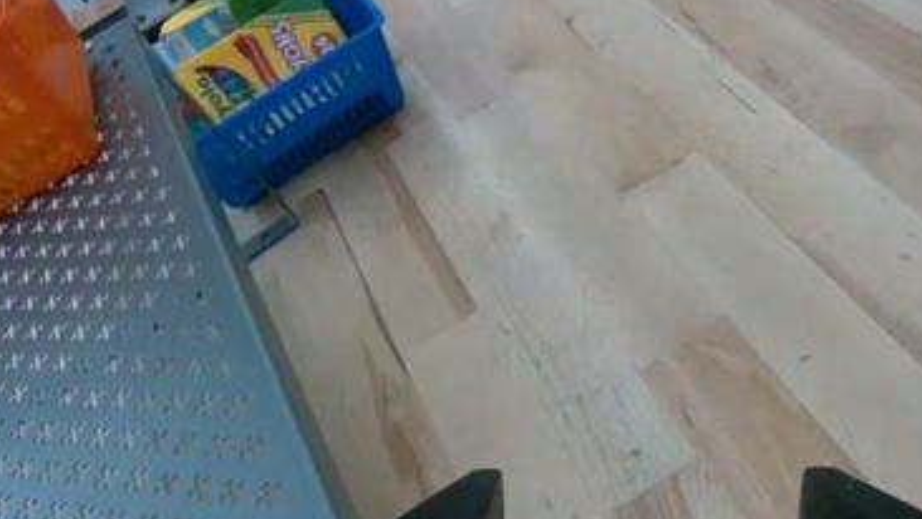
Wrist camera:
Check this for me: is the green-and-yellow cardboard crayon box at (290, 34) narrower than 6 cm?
Yes
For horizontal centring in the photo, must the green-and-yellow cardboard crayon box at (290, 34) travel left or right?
right
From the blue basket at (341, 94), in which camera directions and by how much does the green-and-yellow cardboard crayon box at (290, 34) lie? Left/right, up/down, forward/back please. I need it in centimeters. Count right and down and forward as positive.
(-3.1, -3.7, +0.5)
